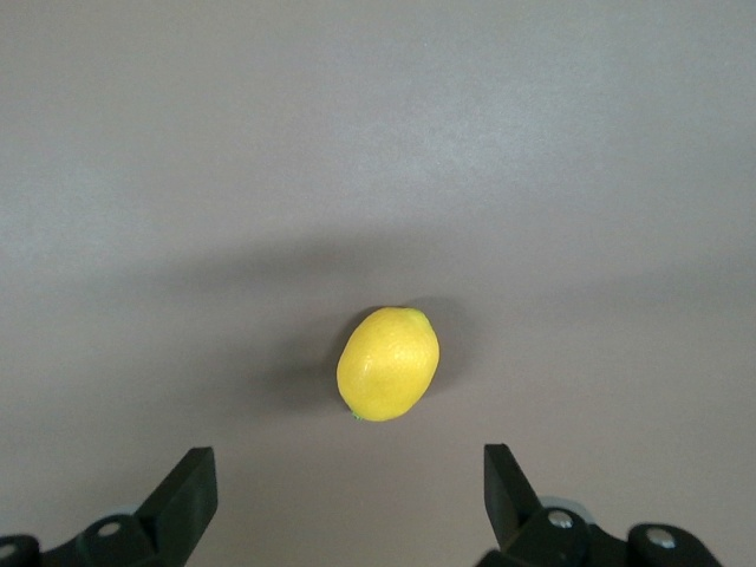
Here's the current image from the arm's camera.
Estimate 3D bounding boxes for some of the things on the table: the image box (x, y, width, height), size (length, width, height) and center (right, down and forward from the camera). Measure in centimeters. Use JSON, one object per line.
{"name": "yellow lemon", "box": [337, 307, 102, 115], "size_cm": [7.9, 5.9, 5.3], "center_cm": [0.6, 5.2, 32.4]}

